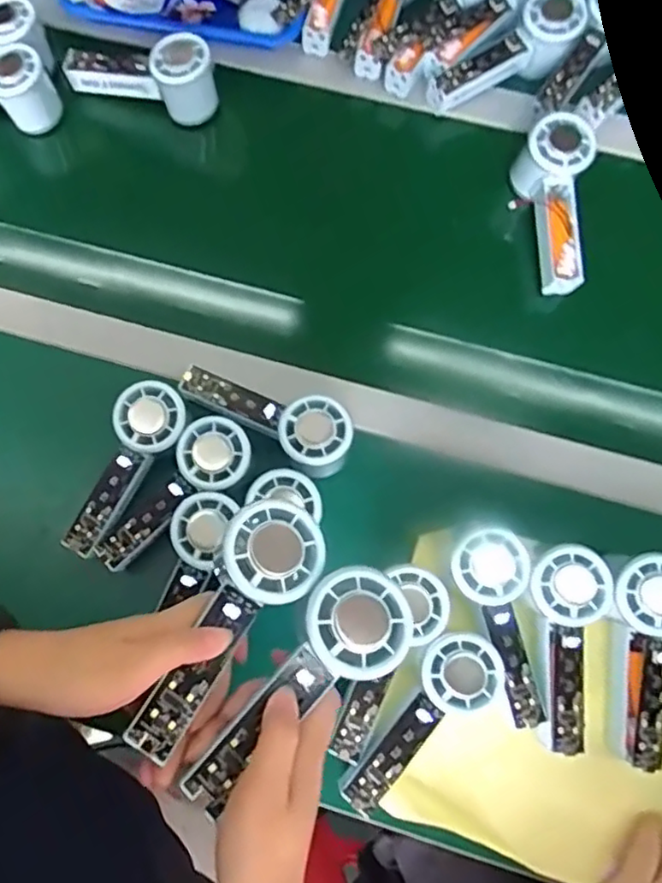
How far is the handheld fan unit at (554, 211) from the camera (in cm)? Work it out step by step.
Edge pixels: (561, 111), (543, 295)
Actual size ≈ 16.9 cm
Size in pixels = √((561 - 543)² + (295 - 111)²) = 185 px
Focal length ≈ 620 px
Distance = focal length × actual size / size in pixels = 620 × 16.9 / 185 = 56.6 cm
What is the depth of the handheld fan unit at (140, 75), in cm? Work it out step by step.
Edge pixels: (70, 86), (213, 65)
Actual size ≈ 14.3 cm
Size in pixels = √((213 - 70)² + (86 - 65)²) = 145 px
Distance = focal length × actual size / size in pixels = 620 × 14.3 / 145 = 61.1 cm
